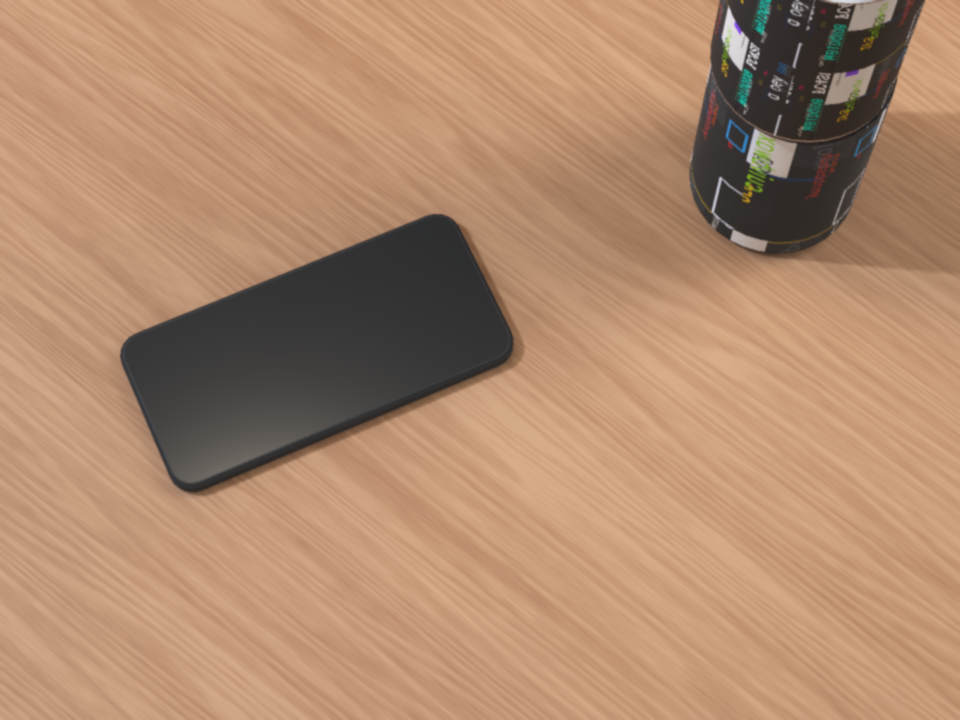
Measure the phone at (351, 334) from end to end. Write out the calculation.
Actual size: about 15.6 cm
Edges: (146, 421), (484, 279)
Size in the image = sqrt((484 - 146)^2 + (421 - 279)^2) = 367 px
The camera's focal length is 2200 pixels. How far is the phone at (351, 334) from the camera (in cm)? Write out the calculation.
Distance from the camera = focal length * actual size / size in the image = 2200 * 15.6 / 367 = 93.5 cm
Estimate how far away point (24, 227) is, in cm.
96.7
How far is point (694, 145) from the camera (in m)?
0.96
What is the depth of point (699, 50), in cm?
100.5
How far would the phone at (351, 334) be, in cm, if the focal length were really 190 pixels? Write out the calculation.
Distance from the camera = focal length * actual size / size in the image = 190 * 15.6 / 367 = 8.1 cm
